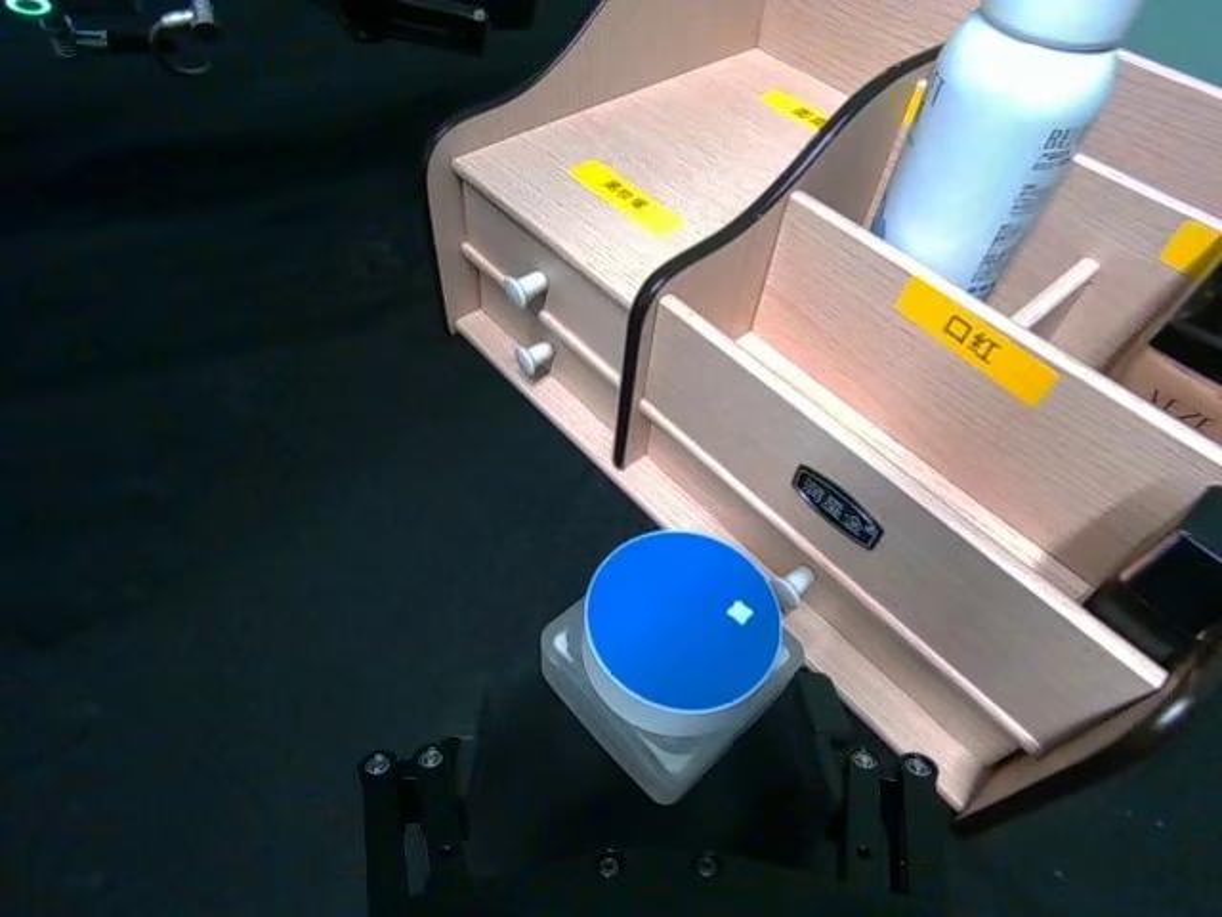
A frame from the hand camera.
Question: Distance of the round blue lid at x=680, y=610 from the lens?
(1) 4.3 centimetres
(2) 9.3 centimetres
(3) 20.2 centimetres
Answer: 3

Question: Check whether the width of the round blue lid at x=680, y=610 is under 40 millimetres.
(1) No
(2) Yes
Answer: 1

